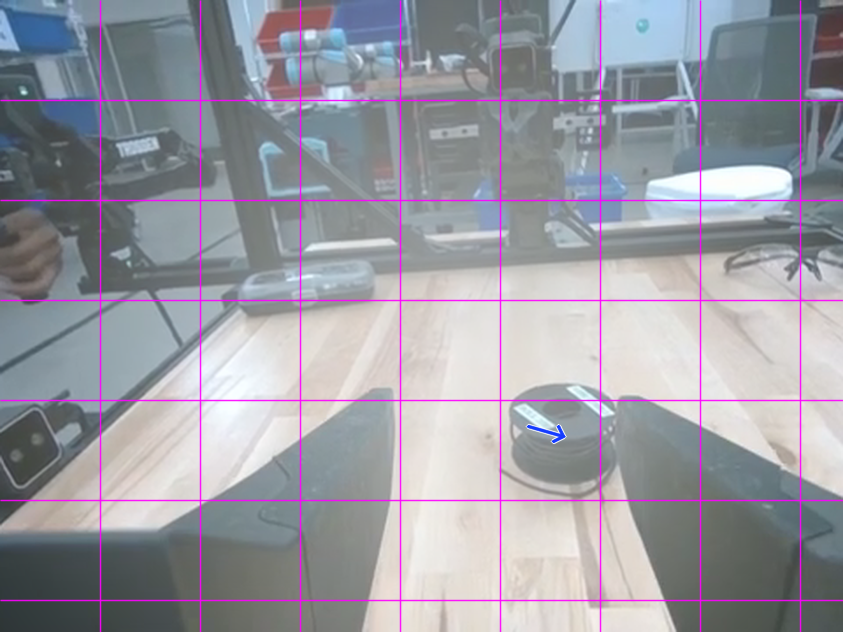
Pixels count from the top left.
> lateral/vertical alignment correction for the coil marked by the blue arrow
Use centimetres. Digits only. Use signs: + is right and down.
[+5.2, +12.7]
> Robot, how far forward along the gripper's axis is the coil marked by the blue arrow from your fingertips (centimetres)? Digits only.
19.4
